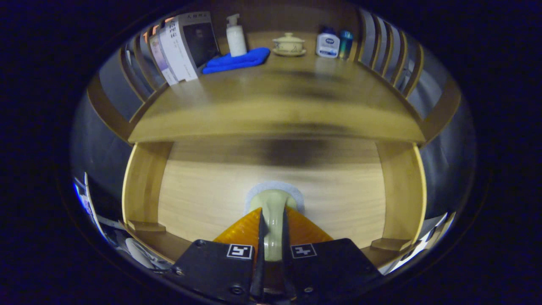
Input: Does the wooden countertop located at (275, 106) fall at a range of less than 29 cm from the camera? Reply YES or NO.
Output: YES
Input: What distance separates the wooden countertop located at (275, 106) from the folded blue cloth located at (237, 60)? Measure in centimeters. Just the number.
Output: 18.9
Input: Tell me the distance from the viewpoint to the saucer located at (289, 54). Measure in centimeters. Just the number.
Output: 23.8
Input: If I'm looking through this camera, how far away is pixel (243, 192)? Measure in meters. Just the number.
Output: 0.205
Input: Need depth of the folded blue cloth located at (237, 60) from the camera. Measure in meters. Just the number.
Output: 0.209
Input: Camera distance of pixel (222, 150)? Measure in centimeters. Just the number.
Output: 24.4
